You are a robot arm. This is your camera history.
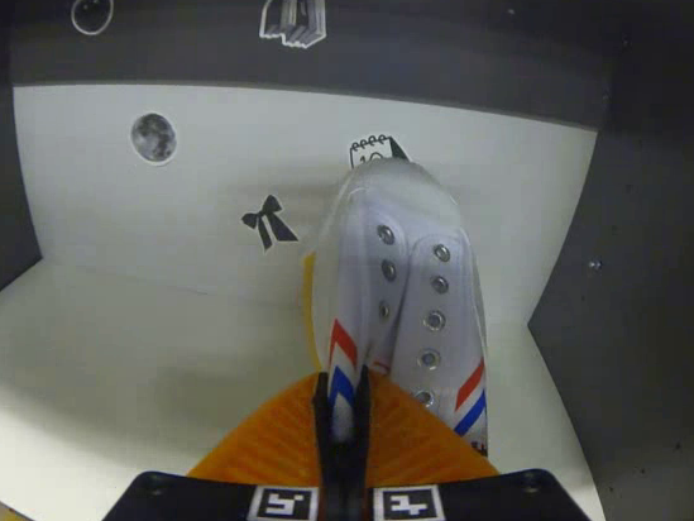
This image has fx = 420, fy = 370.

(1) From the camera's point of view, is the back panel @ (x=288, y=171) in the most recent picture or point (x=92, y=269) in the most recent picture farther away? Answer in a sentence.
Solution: Seen from the camera, of point (x=92, y=269) in the most recent picture and the back panel @ (x=288, y=171) in the most recent picture the further one is point (x=92, y=269) in the most recent picture.
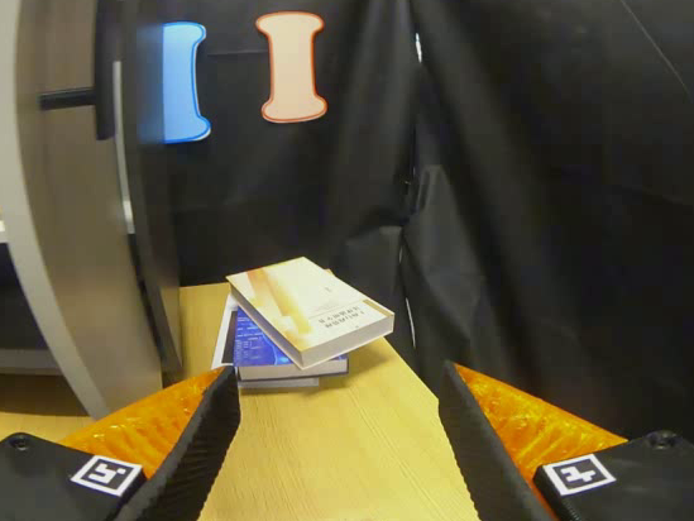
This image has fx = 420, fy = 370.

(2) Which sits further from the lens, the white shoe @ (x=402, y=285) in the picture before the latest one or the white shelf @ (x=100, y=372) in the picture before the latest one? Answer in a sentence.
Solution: For the white shelf @ (x=100, y=372) in the picture before the latest one versus the white shoe @ (x=402, y=285) in the picture before the latest one, the deeper object is the white shelf.
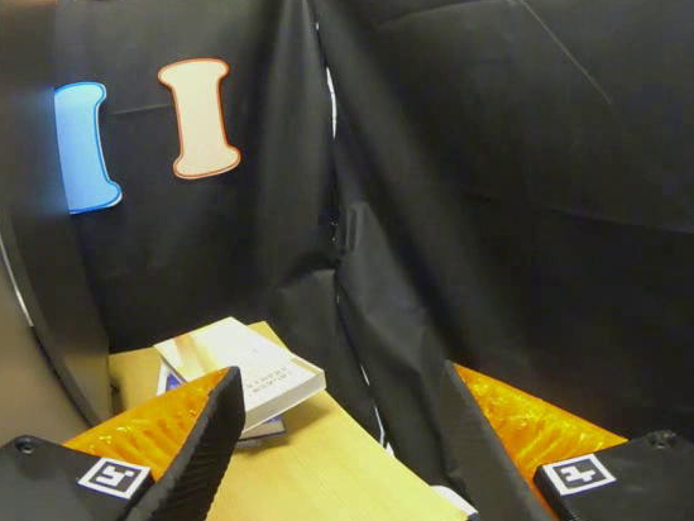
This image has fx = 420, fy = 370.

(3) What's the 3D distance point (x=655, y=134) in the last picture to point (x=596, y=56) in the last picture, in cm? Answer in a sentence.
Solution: In the real scene, point (x=655, y=134) in the last picture and point (x=596, y=56) in the last picture are separated by 13.5 centimetres, point to point.
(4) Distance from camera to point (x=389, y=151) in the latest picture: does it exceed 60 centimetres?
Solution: Yes.
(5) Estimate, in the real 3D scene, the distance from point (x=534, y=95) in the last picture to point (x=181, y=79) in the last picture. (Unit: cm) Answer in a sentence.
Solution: The actual distance between point (x=534, y=95) in the last picture and point (x=181, y=79) in the last picture is close to 73.3 centimetres.
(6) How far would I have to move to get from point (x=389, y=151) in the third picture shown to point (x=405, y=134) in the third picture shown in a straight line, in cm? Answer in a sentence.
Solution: A string stretched from point (x=389, y=151) in the third picture shown to point (x=405, y=134) in the third picture shown would measure 6.1 centimetres.
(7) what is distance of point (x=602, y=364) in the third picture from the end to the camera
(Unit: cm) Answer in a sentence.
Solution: Relative to the camera, point (x=602, y=364) in the third picture from the end sits at a depth of 21.8 centimetres.
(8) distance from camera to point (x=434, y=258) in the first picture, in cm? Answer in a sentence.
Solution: The distance from the camera to point (x=434, y=258) in the first picture is 16.0 centimetres.
